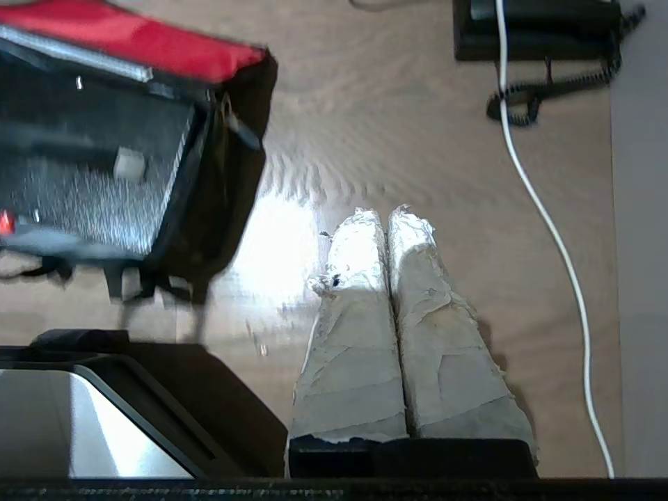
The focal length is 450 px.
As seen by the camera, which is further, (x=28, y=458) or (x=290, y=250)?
(x=290, y=250)

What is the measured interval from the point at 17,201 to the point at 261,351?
1.068ft

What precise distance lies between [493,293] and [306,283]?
0.250m

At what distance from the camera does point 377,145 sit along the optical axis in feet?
2.016

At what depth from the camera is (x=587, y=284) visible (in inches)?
23.08

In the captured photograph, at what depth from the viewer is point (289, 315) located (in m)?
0.603

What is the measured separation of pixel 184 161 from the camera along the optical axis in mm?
464

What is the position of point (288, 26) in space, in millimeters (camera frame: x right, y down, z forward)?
(-63, -313, 630)

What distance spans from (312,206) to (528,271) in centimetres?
30.2

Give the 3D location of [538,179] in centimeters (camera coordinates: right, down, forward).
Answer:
(27.7, -9.5, 60.0)

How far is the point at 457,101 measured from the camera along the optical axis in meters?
0.614

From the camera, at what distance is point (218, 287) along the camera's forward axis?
0.612 m

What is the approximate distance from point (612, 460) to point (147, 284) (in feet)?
2.075

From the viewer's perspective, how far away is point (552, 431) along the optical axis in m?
0.577

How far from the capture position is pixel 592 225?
0.592 m

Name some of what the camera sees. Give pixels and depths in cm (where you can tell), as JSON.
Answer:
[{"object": "case", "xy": [57, 174], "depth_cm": 47.4}, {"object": "bag", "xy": [218, 187]}]
